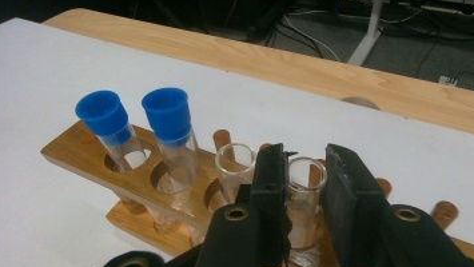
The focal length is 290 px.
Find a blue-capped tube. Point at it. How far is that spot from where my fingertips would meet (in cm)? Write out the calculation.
Where the fingertips would meet: pixel (298, 176), depth ≈ 11.2 cm
Blue-capped tube: pixel (164, 102), depth ≈ 11.0 cm
Ahead = object depth − fingertip depth = 11.0 − 11.2 = -0.2 cm
Right of the fingertips ≈ -5.1 cm
Down from the fingertips ≈ -2.9 cm
Distance = √(ahead² + right² + down²) = √((-0.2)² + (-5.1)² + (-2.9)²) = 5.9 cm
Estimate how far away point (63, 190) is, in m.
0.24
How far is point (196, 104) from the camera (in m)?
0.30
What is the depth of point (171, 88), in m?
0.11
